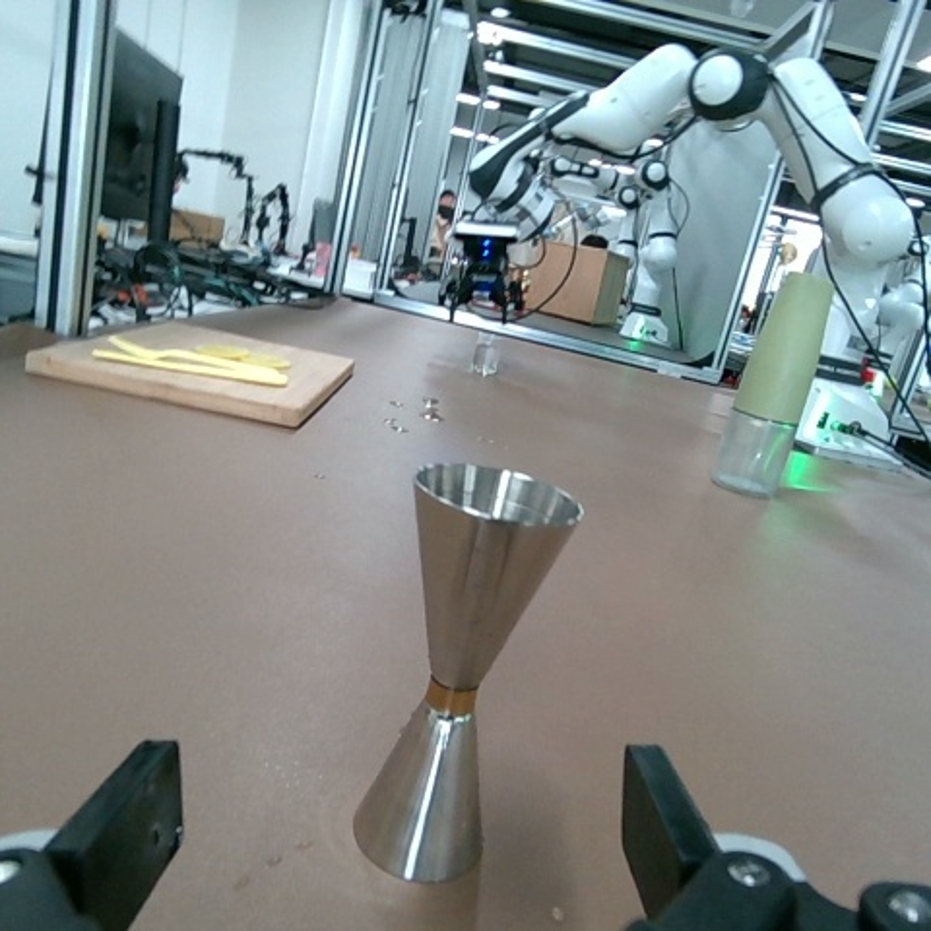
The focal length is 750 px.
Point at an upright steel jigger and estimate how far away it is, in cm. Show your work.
Pixel: (472, 658)
Edges: (430, 883), (503, 470)
Apparent span = sqrt((503 - 430)**2 + (883 - 470)**2) = 419 px
Actual span ~ 12.3 cm
Distance from the camera = focal length * actual span / apparent span = 750 * 12.3 / 419 = 22.0 cm
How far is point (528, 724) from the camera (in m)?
0.305
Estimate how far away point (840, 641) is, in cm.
46.6
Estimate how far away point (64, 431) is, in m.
0.520
